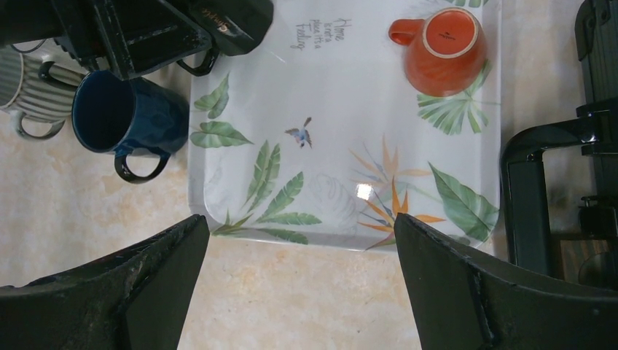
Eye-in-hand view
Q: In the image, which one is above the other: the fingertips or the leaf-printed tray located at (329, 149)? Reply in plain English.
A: In the image, the leaf-printed tray located at (329, 149) is above the fingertips.
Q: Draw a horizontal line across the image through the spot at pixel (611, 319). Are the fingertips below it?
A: No.
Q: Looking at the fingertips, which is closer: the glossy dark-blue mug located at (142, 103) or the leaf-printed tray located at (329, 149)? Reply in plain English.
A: That would be the leaf-printed tray.
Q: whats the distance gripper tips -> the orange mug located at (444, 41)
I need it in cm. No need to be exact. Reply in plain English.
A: Close to 18 centimeters.
